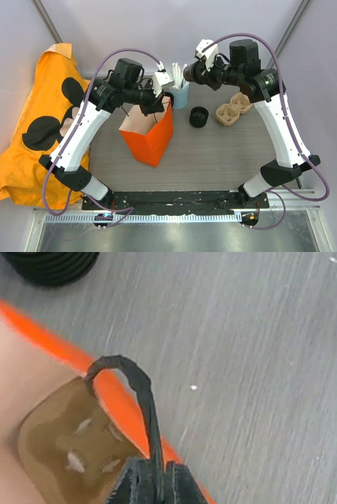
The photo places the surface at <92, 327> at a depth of 49.9 cm.
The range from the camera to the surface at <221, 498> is 48.1 cm.
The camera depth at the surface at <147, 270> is 50.6 cm.
